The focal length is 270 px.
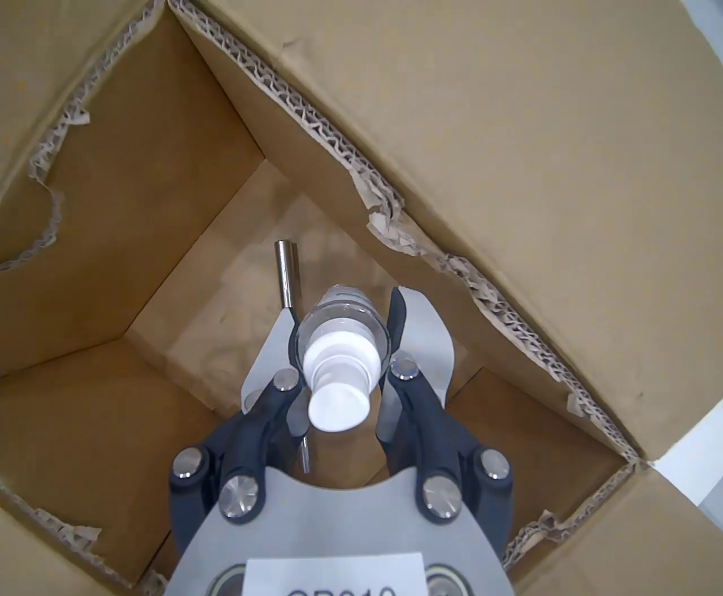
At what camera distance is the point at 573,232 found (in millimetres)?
105

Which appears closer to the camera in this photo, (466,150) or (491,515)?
(491,515)

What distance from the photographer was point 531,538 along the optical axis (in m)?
0.138

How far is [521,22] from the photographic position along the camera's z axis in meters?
0.091

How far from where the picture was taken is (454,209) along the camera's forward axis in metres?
0.105

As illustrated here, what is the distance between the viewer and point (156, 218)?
0.585 feet

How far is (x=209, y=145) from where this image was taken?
169mm

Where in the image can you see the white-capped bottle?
(340, 362)

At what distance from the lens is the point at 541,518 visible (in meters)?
0.138

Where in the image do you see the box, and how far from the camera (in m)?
(509, 170), 0.102 m

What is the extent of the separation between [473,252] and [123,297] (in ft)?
0.835

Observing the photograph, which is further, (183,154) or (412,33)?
(183,154)

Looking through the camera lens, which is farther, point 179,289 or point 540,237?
point 179,289

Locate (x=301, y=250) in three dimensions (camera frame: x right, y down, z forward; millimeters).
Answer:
(-48, -38, 254)

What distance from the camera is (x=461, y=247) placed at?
0.110 meters

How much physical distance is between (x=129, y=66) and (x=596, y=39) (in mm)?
182

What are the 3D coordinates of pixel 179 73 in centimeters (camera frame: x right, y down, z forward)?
(-7.9, -9.9, 11.7)

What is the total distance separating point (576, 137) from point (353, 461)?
12.11 inches

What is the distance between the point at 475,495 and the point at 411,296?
7.0 cm
